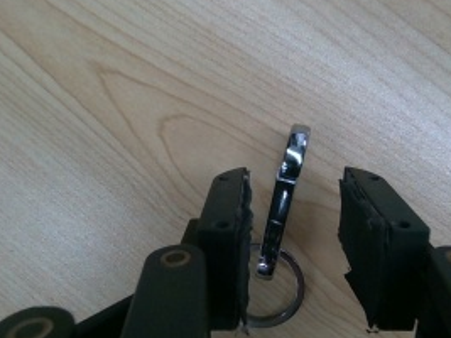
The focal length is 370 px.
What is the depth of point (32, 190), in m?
0.128
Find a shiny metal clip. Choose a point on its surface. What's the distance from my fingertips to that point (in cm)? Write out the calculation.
Where the fingertips would meet: at (293, 198), depth ≈ 11.2 cm
Shiny metal clip: at (286, 196), depth ≈ 10.7 cm
Ahead = object depth - fingertip depth = 10.7 - 11.2 = -0.5 cm
Right of the fingertips ≈ -0.3 cm
Down from the fingertips ≈ -0.1 cm
Distance = sqrt(ahead^2 + right^2 + down^2) = sqrt((-0.5)^2 + (-0.3)^2 + (-0.1)^2) = 0.6 cm
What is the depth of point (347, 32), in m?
0.124
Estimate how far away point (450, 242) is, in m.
0.123
